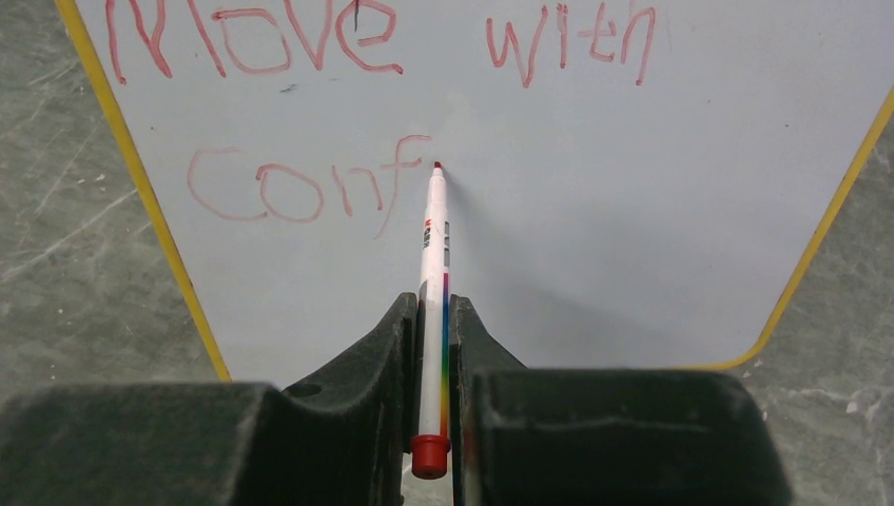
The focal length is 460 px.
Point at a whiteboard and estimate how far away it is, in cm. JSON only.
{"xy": [641, 127], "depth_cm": 20.6}
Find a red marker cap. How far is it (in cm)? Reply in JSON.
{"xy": [429, 447], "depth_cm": 10.2}
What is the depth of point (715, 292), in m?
0.27
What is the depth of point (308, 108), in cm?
19.0
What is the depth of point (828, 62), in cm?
19.6
